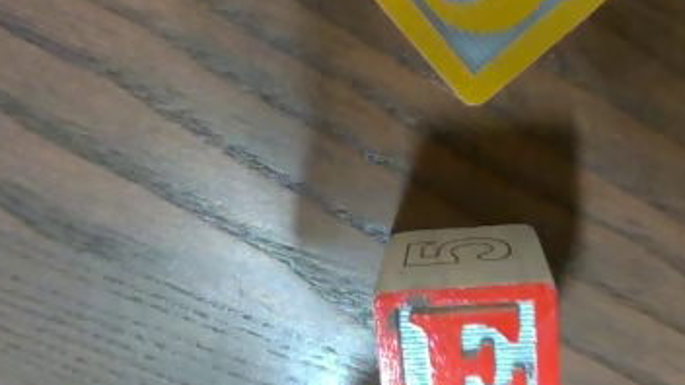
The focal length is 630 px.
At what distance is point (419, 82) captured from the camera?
120mm

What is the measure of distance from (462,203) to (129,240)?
70mm

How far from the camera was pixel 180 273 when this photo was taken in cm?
14.0

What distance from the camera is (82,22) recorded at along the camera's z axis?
12.9 centimetres

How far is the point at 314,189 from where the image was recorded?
129mm

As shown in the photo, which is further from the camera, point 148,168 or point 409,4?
point 148,168

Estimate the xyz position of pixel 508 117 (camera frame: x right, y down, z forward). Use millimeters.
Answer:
(32, -14, 119)

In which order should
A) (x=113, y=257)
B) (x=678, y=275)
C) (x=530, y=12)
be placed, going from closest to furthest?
(x=530, y=12)
(x=678, y=275)
(x=113, y=257)

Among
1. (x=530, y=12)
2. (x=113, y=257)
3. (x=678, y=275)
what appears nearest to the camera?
(x=530, y=12)

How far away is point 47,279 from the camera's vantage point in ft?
0.479

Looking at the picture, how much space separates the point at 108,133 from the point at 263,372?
0.195ft

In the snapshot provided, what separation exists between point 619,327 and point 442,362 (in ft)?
0.161

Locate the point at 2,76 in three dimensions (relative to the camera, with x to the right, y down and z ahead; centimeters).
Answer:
(-6.4, -2.2, 13.5)

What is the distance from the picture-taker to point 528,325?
98 mm

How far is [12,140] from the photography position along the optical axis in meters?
0.138

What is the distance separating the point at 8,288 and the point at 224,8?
78 mm

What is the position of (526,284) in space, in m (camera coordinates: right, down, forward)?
(0.029, 0.015, 0.097)

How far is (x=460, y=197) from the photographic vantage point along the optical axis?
125 mm

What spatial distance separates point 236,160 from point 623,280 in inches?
3.26

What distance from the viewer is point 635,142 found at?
0.116 meters

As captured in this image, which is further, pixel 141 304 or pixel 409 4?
pixel 141 304

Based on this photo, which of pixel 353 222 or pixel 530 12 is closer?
pixel 530 12
